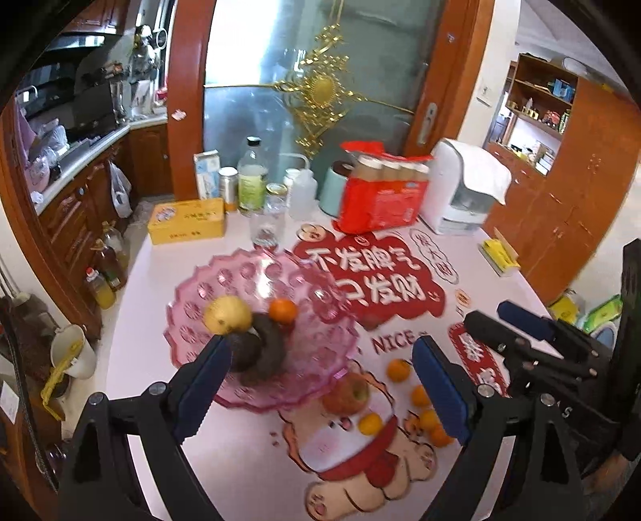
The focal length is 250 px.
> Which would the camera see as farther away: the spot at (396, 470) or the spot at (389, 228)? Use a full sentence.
Between the spot at (389, 228) and the spot at (396, 470), the one that lies farther from the camera is the spot at (389, 228).
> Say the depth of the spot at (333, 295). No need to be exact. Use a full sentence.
The z-distance from the camera to the spot at (333, 295) is 39 cm.
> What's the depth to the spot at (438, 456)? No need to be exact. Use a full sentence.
The distance from the camera to the spot at (438, 456) is 27 cm.
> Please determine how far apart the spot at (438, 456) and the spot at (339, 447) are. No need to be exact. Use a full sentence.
Measured in 3D, the distance from the spot at (438, 456) to the spot at (339, 447) is 17 cm.
